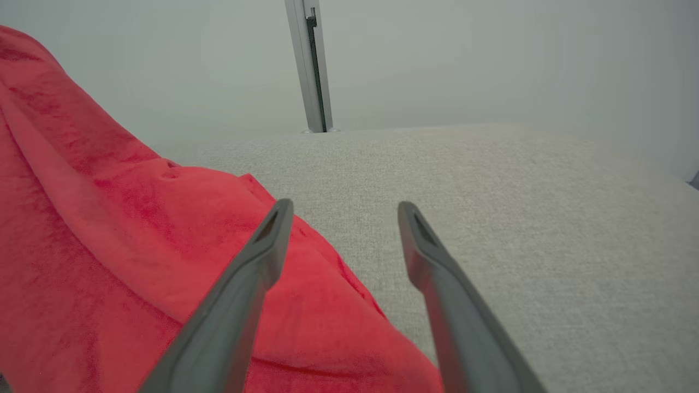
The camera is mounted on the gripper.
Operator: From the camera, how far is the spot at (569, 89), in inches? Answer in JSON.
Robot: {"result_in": 22.7}
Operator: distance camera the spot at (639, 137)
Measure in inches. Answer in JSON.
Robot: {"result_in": 24.6}
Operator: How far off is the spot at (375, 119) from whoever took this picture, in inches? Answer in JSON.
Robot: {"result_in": 25.7}
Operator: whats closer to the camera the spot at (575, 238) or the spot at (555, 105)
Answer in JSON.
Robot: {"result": "spot at (575, 238)"}
